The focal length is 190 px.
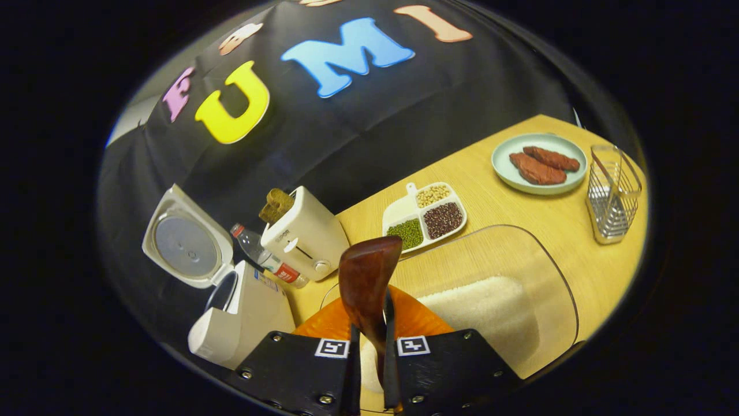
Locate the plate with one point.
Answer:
[539,158]

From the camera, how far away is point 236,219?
2.137 ft

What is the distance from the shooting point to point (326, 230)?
35.2 cm

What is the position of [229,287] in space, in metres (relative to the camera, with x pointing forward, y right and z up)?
(0.249, -0.269, -0.162)

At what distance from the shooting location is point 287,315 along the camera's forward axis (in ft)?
0.898

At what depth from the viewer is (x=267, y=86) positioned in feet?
1.300

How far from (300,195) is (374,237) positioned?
19.6 cm

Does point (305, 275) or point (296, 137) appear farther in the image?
point (296, 137)

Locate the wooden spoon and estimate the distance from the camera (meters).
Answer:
(366, 277), 0.078 meters

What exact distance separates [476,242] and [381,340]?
0.220 m

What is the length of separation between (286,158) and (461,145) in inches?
22.65

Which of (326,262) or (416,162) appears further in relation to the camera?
(416,162)

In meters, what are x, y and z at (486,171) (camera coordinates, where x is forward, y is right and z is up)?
(0.352, 0.258, 0.103)

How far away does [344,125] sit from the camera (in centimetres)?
50.2

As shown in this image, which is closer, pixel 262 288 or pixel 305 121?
pixel 262 288

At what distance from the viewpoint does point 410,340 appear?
0.211 feet

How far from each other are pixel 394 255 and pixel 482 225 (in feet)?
0.827

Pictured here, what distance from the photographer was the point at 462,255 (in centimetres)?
24.4

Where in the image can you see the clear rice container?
[519, 277]

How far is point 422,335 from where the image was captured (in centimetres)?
7.3
